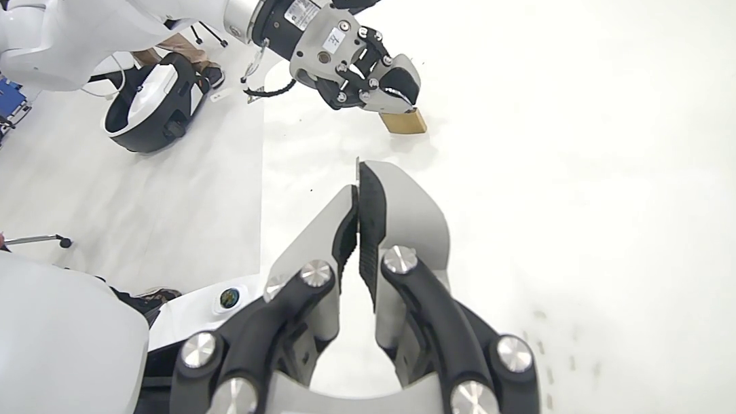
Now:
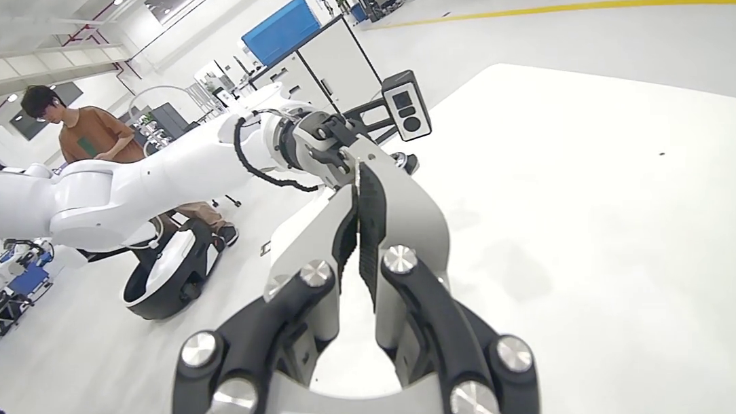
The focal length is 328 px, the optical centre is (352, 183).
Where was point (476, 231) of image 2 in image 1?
[523, 96]
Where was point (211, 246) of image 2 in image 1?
[195, 86]
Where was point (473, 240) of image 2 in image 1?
[517, 106]
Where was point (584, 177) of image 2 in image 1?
[675, 53]
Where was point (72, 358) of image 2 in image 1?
[59, 181]
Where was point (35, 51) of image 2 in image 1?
out of view
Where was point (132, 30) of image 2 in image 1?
out of view
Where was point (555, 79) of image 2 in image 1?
out of view
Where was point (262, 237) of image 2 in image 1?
[250, 82]
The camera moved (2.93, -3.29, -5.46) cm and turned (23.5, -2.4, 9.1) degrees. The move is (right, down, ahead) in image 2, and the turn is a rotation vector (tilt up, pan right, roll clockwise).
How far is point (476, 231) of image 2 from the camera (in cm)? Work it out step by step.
Same point in image 1: (523, 96)
Lens distortion: small
Corrected for the turn = (523, 96) rotated by (-23.5, 2.4, -9.1) degrees = (529, 205)
Parallax in x = 529 - 476 = 53 px
Pixels from centre = 529 - 352 = 177 px
Depth = (focal length · move right - pixels from centre · move ahead) / parallax = (328 · 2.93 - 177 · (-5.46)) / 53 = (961.04 - (-966.42)) / 53 = 1927.46 / 53 = 36.4 cm
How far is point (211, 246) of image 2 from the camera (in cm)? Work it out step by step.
Same point in image 1: (195, 86)
Lens distortion: small
Corrected for the turn = (195, 86) rotated by (-23.5, 2.4, -9.1) degrees = (212, 247)
Parallax in x = 212 - 211 = 1 px, too small to triangulate
Depth ≈ 212.2 cm
